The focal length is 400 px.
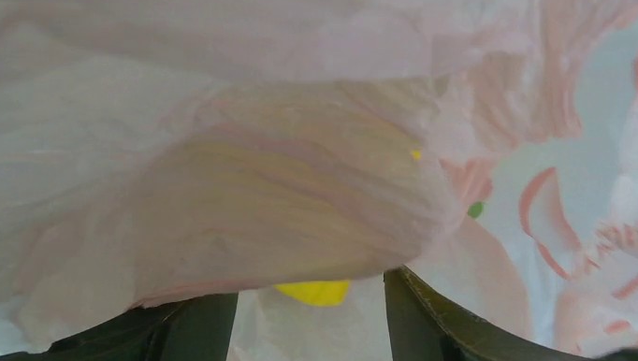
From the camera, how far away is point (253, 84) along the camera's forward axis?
0.145 meters

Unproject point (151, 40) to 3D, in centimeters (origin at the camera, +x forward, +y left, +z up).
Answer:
(12.8, 5.2, 4.3)

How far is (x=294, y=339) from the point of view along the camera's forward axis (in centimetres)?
15.6

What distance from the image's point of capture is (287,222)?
13.5 cm

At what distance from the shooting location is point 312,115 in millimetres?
148

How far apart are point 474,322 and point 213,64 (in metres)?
0.112

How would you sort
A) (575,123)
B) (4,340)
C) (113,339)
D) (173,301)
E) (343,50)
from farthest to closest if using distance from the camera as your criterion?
(575,123), (343,50), (4,340), (173,301), (113,339)

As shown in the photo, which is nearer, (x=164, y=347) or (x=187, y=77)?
(x=164, y=347)

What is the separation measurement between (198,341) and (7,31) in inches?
3.76

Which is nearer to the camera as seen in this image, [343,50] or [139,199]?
[139,199]

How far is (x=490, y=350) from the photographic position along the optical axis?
0.219 ft

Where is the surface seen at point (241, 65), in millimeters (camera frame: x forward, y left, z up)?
(142, 27, 40)

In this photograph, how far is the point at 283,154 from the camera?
5.51 inches

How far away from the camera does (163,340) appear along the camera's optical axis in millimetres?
79

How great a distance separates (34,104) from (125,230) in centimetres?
4.4

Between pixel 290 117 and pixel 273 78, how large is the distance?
1.6cm

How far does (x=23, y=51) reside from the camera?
113 mm

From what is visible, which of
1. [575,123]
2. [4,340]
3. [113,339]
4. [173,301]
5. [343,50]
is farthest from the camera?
[575,123]

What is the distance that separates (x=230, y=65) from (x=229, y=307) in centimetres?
8.1

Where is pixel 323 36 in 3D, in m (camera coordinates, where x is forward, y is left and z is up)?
(0.157, -0.002, 0.055)

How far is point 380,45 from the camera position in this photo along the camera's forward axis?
0.168m

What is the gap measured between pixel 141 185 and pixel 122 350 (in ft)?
0.245

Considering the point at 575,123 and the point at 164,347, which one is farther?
the point at 575,123
